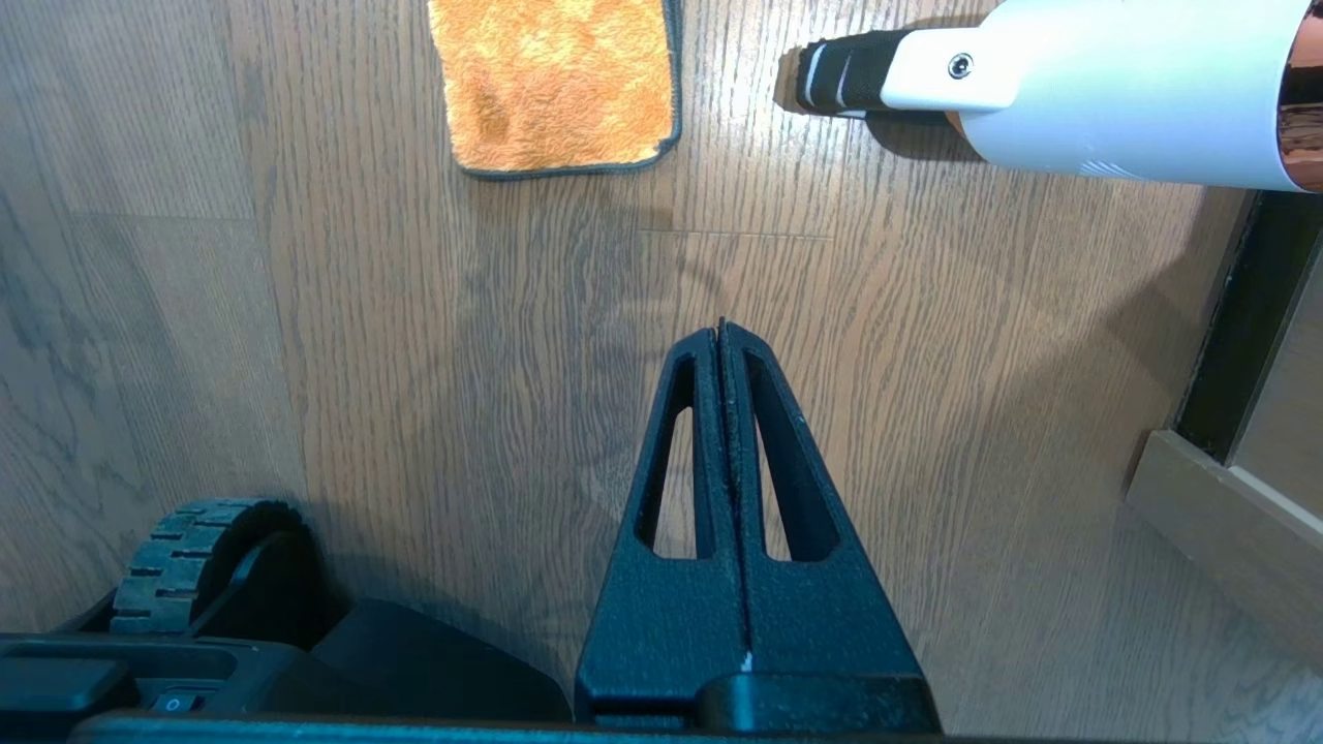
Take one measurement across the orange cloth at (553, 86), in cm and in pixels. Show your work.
Actual size ~ 13.8 cm
Endpoints: (444, 86), (674, 86)
Size in pixels = 674 - 444 = 230 px
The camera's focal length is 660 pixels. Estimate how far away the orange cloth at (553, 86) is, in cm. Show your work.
Depth = focal length * actual size / size in pixels = 660 * 13.8 / 230 = 39.6 cm
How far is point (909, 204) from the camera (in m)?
0.416
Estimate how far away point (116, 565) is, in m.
0.544
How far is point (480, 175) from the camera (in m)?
0.417
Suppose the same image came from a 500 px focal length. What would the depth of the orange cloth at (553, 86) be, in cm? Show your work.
Depth = focal length * actual size / size in pixels = 500 * 13.8 / 230 = 30.0 cm
